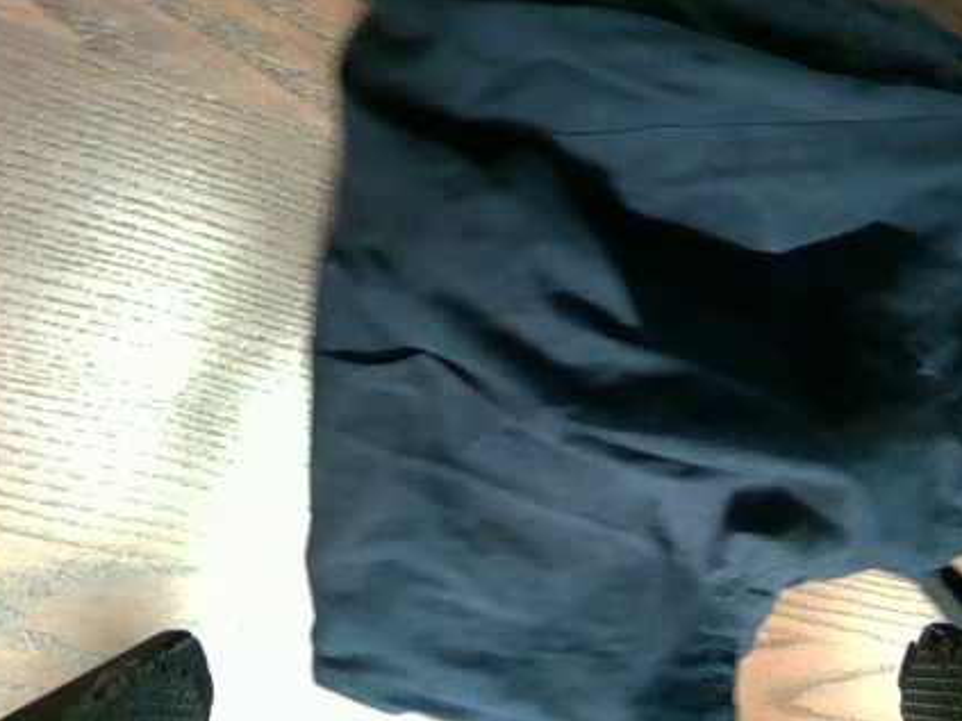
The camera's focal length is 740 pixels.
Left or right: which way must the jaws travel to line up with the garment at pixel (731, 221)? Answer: I'd say right.
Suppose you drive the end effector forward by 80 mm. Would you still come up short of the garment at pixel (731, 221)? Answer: Yes
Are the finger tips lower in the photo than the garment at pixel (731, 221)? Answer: Yes.
